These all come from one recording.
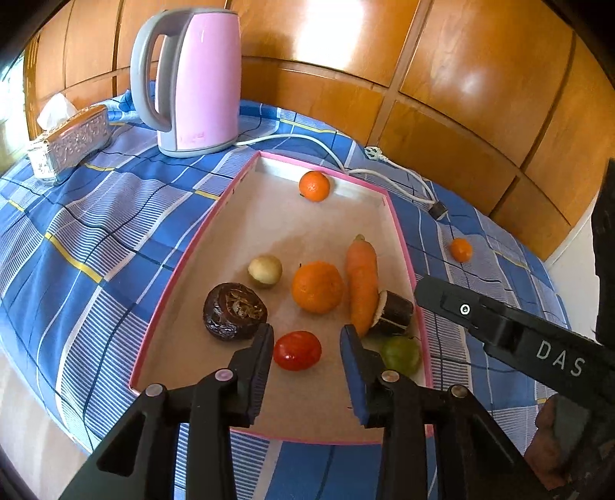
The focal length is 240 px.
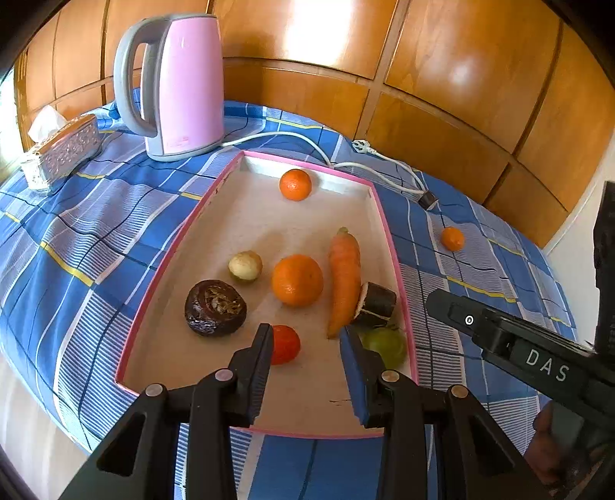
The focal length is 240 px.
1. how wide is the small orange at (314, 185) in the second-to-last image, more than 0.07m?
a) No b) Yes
a) No
